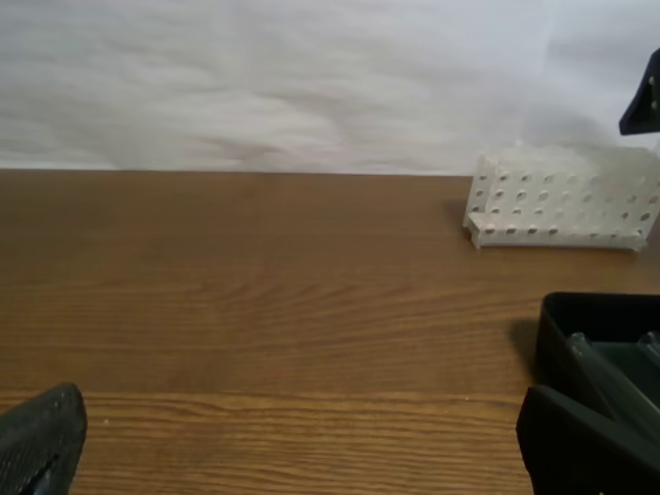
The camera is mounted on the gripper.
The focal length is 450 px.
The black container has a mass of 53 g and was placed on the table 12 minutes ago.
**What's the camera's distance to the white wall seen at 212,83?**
558 millimeters

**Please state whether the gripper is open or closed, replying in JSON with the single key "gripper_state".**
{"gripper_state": "open"}

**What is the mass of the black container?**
The mass of the black container is 53 g.

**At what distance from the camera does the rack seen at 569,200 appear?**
460 millimeters

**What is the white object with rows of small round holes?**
It is a perforated white rack.

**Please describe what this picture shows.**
The picture shows a brown wood-grain surface in front of a white backdrop, with a white perforated rack and a black container holding clear tubular items on the right, and dark gripper fingers at the lower edges.

